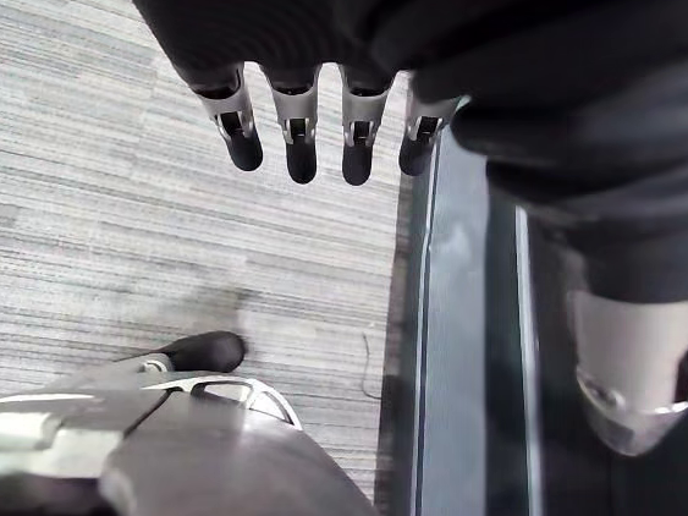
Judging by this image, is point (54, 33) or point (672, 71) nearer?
point (672, 71)

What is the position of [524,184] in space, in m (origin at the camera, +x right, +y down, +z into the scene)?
(0.033, -0.013, 0.068)

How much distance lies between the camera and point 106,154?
1.865 ft

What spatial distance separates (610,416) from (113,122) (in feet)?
2.264

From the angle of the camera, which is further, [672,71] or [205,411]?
[205,411]

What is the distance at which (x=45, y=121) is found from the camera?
1.813 feet

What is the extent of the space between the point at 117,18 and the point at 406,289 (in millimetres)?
653

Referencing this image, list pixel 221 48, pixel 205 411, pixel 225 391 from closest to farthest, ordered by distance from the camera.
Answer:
1. pixel 221 48
2. pixel 205 411
3. pixel 225 391

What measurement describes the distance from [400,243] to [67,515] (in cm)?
61.8

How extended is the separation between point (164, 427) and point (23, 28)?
2.379 ft

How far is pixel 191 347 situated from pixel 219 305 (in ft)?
0.276

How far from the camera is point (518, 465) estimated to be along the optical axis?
20.19 inches

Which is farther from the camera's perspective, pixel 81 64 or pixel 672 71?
pixel 81 64

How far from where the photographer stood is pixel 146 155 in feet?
1.920

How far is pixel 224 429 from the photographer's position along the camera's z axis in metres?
0.148

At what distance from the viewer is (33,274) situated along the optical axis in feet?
1.673

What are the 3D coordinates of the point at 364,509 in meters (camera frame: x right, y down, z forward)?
(0.007, 0.086, 0.128)

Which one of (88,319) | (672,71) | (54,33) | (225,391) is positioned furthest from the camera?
(54,33)

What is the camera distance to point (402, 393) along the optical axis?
59.4 cm

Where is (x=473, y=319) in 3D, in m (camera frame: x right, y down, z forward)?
(0.188, 0.090, 0.540)

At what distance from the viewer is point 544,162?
2.37 inches

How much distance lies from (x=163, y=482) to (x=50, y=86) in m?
0.679

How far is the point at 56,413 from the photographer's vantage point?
0.465 ft
